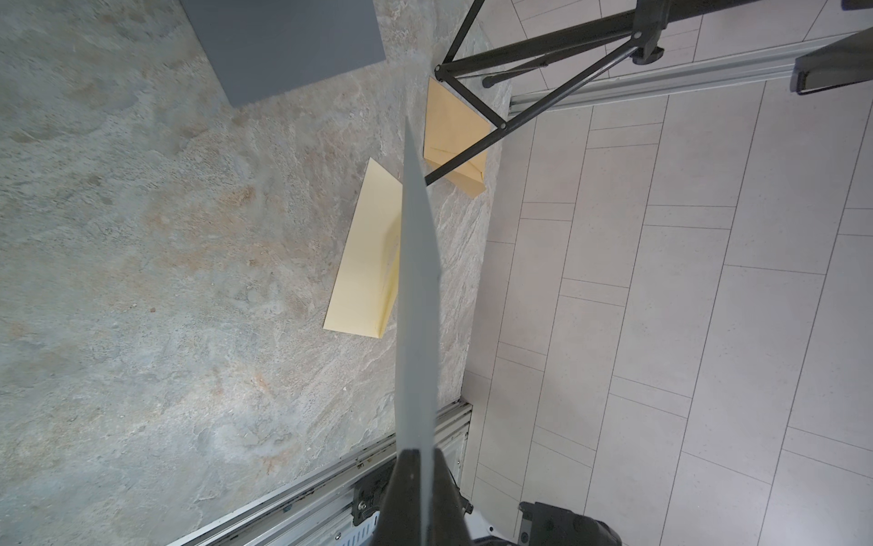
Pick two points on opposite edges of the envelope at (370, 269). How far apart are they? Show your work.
Physical size ≈ 21.8 cm
Edges: (353, 333), (395, 178)
Size in the image = √((395 - 353)² + (333 - 178)²) = 161 px
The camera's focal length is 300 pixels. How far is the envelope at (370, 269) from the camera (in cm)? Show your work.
Distance = focal length × physical size / size in the image = 300 × 21.8 / 161 = 40.6 cm
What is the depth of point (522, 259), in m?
0.749
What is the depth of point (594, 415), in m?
0.656
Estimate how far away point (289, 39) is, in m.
0.295
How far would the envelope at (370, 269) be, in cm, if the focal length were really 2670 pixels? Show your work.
Distance = focal length × physical size / size in the image = 2670 × 21.8 / 161 = 361.5 cm
